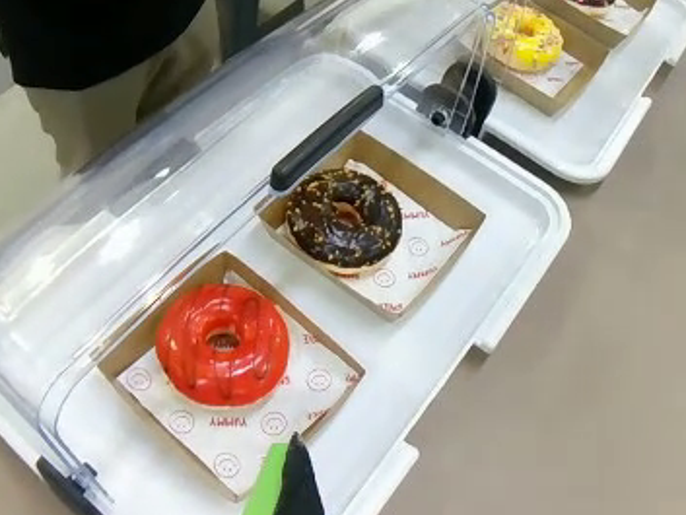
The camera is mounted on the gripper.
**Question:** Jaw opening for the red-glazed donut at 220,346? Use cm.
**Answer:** About 9.5cm.

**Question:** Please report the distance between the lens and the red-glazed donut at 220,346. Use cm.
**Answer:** About 48.8cm.

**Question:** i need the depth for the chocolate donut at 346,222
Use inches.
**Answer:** About 23.1in.

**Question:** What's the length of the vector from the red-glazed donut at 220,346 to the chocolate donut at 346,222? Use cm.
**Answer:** About 15.7cm.

